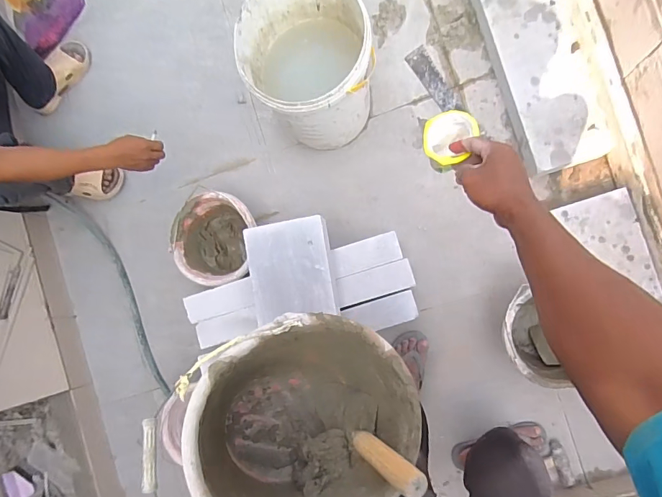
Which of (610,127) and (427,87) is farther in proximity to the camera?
(427,87)

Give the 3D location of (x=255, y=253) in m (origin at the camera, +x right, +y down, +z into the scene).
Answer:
(-0.183, 0.017, 1.023)

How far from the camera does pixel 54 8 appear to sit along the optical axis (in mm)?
1400

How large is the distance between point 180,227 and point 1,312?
659mm

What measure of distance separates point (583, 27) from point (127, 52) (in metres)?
1.338

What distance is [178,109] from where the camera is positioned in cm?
138.9

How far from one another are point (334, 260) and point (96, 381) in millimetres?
918

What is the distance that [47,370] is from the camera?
4.147 ft

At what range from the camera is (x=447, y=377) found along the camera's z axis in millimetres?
1176

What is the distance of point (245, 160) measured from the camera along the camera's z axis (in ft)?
4.339

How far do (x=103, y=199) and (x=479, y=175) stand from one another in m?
1.259

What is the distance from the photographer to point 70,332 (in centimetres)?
131.5

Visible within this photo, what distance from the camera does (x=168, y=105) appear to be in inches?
54.79

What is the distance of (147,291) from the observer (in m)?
1.320

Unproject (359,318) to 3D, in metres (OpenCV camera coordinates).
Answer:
(0.073, 0.181, 1.061)

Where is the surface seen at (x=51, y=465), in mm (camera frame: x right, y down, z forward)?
(-934, 728, 1354)

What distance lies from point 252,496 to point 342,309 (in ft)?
1.885

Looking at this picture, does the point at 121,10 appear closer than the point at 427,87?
No

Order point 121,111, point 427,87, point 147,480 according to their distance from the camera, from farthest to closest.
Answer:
point 121,111 → point 427,87 → point 147,480

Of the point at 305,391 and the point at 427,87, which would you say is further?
the point at 427,87

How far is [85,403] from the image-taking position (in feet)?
4.177

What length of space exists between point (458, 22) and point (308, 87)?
508mm

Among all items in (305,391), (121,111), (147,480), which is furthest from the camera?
(121,111)
